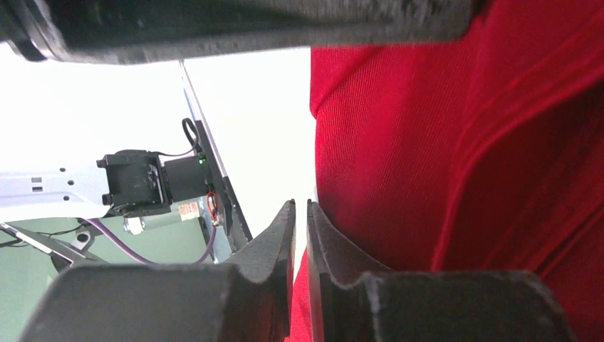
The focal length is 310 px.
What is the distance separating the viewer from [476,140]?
0.224 feet

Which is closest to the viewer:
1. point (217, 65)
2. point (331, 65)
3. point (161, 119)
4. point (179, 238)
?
point (331, 65)

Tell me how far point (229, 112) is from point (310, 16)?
0.26m

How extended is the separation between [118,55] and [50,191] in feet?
1.19

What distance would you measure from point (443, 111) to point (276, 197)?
0.16m

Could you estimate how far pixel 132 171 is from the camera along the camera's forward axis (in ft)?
1.30

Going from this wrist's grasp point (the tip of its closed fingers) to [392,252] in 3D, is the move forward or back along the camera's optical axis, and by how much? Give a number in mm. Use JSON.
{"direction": "back", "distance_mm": 45}

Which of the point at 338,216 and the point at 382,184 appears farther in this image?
the point at 338,216

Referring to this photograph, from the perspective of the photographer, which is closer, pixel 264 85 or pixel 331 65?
pixel 331 65

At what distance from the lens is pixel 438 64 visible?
0.07 meters

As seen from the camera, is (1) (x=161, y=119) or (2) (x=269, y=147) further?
(1) (x=161, y=119)

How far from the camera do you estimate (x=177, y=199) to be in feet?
1.44

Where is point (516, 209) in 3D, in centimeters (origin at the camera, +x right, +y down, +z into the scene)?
(4.9, 0.9, 7.0)

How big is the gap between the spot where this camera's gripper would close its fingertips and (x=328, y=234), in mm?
51

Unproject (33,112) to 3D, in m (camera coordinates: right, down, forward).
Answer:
(-0.521, -0.112, 0.584)

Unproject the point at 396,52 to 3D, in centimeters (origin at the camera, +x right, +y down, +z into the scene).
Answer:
(2.5, -3.2, 8.2)

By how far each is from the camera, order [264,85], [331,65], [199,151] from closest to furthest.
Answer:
1. [331,65]
2. [264,85]
3. [199,151]

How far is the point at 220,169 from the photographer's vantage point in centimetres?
42.7

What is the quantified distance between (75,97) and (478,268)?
0.74m

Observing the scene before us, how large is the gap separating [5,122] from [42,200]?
0.40m

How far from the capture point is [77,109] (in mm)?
617

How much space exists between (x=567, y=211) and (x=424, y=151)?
3.4cm

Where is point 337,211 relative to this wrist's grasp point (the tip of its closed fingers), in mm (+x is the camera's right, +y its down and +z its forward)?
(15, -1, -26)

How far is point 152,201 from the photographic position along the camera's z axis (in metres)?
0.41

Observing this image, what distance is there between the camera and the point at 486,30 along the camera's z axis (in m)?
0.06

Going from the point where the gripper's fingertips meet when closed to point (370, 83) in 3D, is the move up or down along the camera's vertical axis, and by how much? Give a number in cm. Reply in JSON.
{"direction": "up", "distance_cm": 4.3}

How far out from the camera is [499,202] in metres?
0.07
